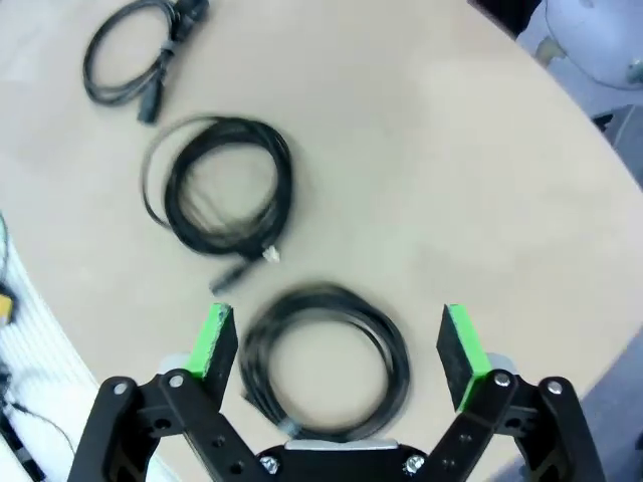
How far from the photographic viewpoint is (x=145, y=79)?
333mm

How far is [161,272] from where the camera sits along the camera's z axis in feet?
1.13

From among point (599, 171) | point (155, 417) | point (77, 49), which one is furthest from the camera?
point (77, 49)

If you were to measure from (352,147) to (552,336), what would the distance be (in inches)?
10.30

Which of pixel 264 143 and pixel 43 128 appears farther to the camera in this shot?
pixel 43 128

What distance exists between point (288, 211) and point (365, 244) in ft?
0.24

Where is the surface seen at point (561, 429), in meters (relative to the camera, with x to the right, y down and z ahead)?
(0.063, 0.047, 0.073)

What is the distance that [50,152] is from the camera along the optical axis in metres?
0.36

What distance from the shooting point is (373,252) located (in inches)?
12.36

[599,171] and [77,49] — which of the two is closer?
[599,171]

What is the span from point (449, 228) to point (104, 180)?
36.4 centimetres

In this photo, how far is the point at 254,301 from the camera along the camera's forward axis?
0.33m

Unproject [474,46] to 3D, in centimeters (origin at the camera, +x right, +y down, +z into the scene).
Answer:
(14.8, -20.0, 29.2)

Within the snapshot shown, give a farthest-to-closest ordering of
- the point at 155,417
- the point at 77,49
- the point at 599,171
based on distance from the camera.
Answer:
the point at 77,49 > the point at 599,171 > the point at 155,417

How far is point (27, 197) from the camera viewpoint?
0.37 meters

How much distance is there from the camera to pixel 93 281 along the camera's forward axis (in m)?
0.36

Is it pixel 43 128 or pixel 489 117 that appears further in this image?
pixel 43 128

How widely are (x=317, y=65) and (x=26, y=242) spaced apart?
0.43 meters

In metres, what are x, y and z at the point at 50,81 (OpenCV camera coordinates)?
(-0.383, -0.239, 0.365)

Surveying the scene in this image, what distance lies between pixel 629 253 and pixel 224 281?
0.41m

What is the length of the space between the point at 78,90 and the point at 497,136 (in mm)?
487

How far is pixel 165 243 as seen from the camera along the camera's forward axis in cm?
34.2

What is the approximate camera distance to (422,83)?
0.30 m
